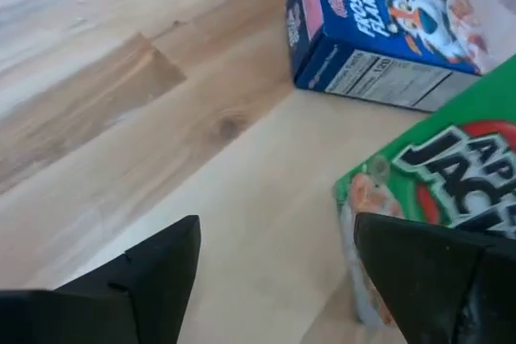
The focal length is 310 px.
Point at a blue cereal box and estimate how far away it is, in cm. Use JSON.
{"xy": [389, 52], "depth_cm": 16.6}
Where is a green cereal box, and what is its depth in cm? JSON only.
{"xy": [459, 176], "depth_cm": 9.9}
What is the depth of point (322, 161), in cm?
17.8
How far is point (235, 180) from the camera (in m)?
0.157
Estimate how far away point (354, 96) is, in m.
0.202
